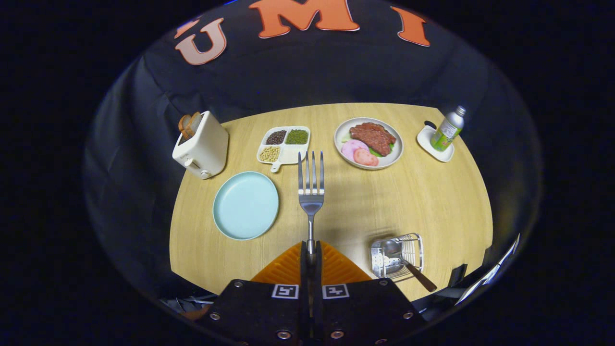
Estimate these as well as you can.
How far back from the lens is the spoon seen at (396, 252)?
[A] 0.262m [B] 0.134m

A

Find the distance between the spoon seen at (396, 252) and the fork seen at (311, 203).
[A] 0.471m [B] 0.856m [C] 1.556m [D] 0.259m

D

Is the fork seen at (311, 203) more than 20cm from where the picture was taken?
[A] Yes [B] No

B

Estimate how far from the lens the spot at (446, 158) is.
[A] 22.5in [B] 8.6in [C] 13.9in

C

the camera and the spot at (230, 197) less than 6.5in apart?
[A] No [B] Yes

A

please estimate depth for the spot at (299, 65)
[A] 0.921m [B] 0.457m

B

